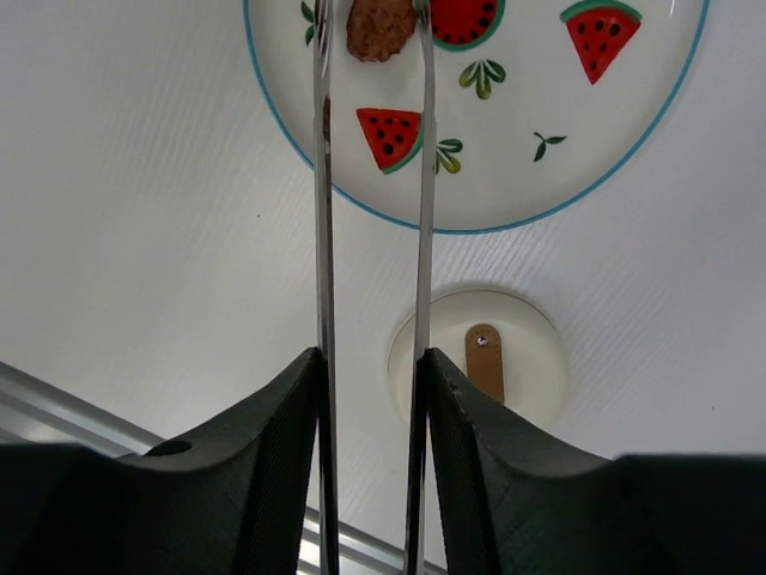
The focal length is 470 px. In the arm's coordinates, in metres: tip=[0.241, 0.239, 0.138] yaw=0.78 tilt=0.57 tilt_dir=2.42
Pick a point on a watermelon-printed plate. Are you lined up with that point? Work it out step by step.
Watermelon-printed plate: pixel (554, 89)
Spot straight below the gripper: (382, 261)
Offset right in the picture ~ 0.083 m
Offset up in the picture ~ 0.091 m
Picture right, in the arm's axes = (cos(yaw), sin(yaw)) = (cos(0.78), sin(0.78)) = (0.711, 0.703)
Picture up, in the arm's axes = (-sin(yaw), cos(yaw)) = (-0.703, 0.711)
Move = offset right * picture right + offset up * picture up = 0.083 * (0.711, 0.703) + 0.091 * (-0.703, 0.711) = (-0.005, 0.123) m
Target = tip + move = (0.241, 0.239) + (-0.005, 0.123) = (0.236, 0.362) m
Length of the move = sqrt((-0.005)**2 + 0.123**2) = 0.123 m
Lined up (within 0.02 m)? 0.123 >= 0.02, so no
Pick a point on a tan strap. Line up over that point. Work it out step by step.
Tan strap: pixel (482, 338)
Spot straight below the gripper: (382, 261)
Offset right in the picture ~ 0.055 m
Offset up in the picture ~ -0.036 m
Picture right, in the arm's axes = (cos(yaw), sin(yaw)) = (cos(0.78), sin(0.78)) = (0.711, 0.703)
Picture up, in the arm's axes = (-sin(yaw), cos(yaw)) = (-0.703, 0.711)
Move = offset right * picture right + offset up * picture up = 0.055 * (0.711, 0.703) + (-0.036) * (-0.703, 0.711) = (0.064, 0.013) m
Target = tip + move = (0.241, 0.239) + (0.064, 0.013) = (0.305, 0.252) m
Length of the move = sqrt(0.064**2 + 0.013**2) = 0.065 m
Lined up before the move (within 0.02 m)? 0.065 >= 0.02, so no
